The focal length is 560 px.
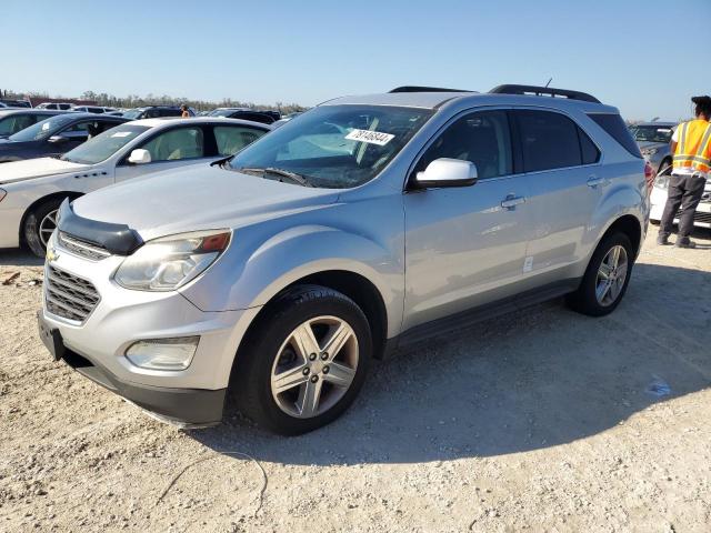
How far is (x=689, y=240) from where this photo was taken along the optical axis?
25.1 ft

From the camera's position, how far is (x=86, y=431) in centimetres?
291

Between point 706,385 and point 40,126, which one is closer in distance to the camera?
point 706,385

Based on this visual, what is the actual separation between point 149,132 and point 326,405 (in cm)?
486

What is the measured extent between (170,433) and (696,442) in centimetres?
288

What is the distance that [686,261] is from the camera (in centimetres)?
688

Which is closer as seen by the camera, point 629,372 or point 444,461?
point 444,461

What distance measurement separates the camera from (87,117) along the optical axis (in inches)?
332

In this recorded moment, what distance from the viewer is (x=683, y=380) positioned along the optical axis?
386cm

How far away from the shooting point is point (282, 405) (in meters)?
2.84

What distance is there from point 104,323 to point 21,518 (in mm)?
848

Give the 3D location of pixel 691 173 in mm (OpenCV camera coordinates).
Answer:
(4446, -1227, 7391)

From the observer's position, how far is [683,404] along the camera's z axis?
353 cm

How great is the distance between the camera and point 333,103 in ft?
13.7

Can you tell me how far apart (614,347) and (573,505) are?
208 centimetres

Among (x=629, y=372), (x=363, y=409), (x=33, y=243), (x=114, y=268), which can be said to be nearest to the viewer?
(x=114, y=268)

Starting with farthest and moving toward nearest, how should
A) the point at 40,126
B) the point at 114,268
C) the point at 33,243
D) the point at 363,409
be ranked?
the point at 40,126 > the point at 33,243 > the point at 363,409 > the point at 114,268

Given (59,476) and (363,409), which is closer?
(59,476)

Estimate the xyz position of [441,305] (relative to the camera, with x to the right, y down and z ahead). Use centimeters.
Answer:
(53, 24, 343)

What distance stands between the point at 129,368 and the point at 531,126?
3.09m

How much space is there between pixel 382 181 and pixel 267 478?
5.39 ft

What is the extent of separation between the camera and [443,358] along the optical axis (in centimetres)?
396

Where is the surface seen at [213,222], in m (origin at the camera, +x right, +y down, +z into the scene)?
(-0.67, -0.21, 2.64)
